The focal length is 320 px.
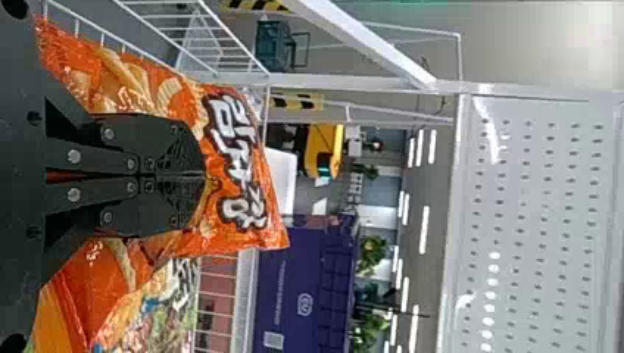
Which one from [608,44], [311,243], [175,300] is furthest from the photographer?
[608,44]

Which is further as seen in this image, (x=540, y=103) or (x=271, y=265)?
(x=271, y=265)

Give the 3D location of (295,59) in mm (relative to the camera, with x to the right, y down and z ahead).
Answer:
(-102, -692, 1903)

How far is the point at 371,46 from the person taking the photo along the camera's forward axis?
0.285 metres

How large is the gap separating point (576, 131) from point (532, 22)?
1.908 m

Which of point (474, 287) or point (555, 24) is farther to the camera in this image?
point (555, 24)

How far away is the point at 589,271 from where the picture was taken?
365 millimetres

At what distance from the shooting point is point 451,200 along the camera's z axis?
38.8 cm

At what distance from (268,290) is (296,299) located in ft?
0.335

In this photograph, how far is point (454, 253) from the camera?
1.268 feet

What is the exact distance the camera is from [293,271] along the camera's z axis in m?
1.065

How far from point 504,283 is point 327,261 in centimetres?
69.6

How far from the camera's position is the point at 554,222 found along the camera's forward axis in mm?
371

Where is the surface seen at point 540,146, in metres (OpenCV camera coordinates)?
(0.272, -0.034, 0.376)

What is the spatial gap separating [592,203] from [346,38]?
34.3 centimetres

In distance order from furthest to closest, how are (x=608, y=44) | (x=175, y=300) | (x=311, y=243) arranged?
(x=608, y=44), (x=311, y=243), (x=175, y=300)

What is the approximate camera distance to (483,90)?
38.6 cm

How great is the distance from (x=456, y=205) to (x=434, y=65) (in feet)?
5.783

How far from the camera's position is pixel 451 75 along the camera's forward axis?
188.2 cm

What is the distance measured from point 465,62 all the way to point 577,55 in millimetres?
581

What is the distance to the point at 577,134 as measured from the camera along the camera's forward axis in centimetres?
36.8

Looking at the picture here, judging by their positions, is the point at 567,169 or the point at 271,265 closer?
the point at 567,169

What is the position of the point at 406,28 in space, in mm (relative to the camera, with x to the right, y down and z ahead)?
(546, -845, 1826)
